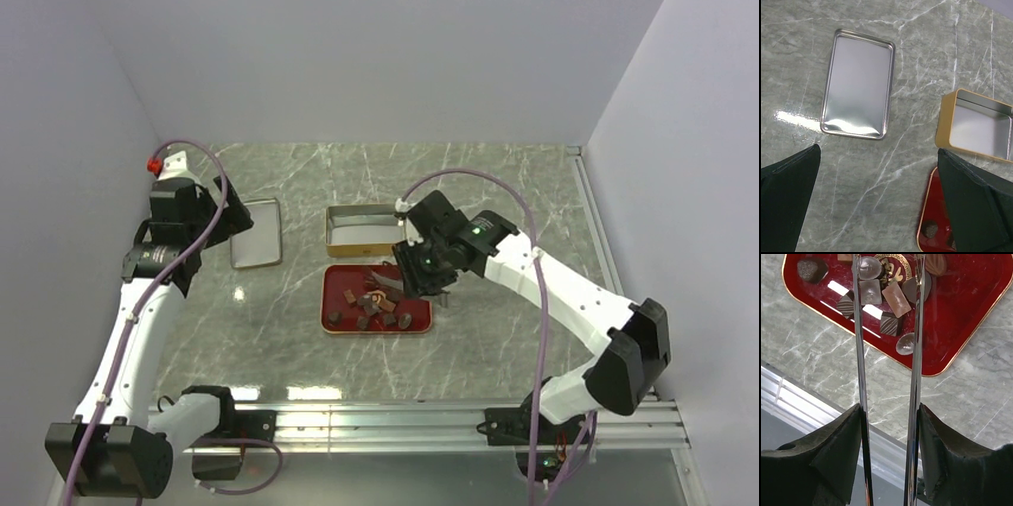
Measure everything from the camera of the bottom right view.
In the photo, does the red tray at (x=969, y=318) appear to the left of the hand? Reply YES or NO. NO
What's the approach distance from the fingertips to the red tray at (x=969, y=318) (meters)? 0.142m
